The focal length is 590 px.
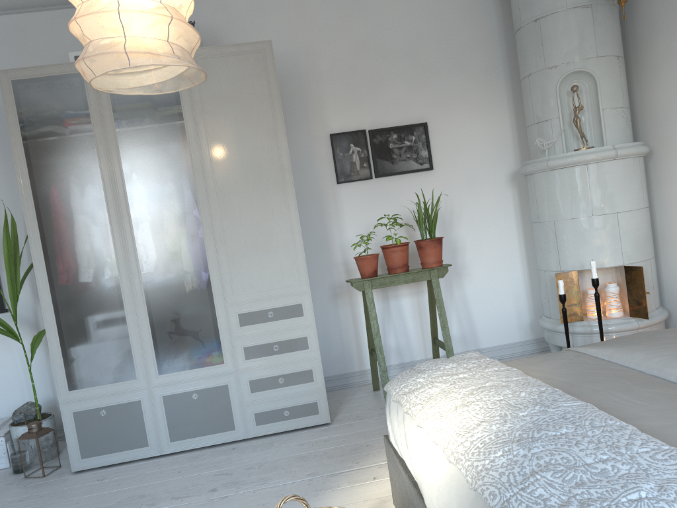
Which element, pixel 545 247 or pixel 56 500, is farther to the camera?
pixel 545 247

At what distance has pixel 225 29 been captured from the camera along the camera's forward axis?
389 centimetres

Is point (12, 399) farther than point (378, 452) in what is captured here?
Yes

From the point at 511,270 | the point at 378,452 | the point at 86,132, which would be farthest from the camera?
the point at 86,132

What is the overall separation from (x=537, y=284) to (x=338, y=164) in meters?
1.69

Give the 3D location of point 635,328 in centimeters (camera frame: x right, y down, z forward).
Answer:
(177, 38, 349)

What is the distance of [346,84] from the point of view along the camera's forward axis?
4.01m

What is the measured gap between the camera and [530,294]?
14.0 ft

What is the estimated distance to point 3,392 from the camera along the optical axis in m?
3.83

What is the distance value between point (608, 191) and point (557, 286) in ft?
2.08

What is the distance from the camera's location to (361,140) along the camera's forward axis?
13.2 ft

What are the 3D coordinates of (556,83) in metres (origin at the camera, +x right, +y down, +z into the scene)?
(1.32, -1.10, 3.55)

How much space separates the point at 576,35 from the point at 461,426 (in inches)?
114

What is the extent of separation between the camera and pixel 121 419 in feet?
10.5

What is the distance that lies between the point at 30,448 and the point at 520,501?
9.82 feet

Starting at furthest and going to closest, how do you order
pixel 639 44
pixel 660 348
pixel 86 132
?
pixel 86 132, pixel 639 44, pixel 660 348

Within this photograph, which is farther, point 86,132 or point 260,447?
point 86,132

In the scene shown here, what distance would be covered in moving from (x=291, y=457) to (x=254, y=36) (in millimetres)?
2693

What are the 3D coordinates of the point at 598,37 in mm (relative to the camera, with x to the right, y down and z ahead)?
(1540, -1345, 3469)

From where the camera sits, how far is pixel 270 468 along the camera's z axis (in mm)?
2859

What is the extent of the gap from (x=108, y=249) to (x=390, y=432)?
14.4ft

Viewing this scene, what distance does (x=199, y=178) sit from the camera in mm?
3196

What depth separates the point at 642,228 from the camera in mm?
3537
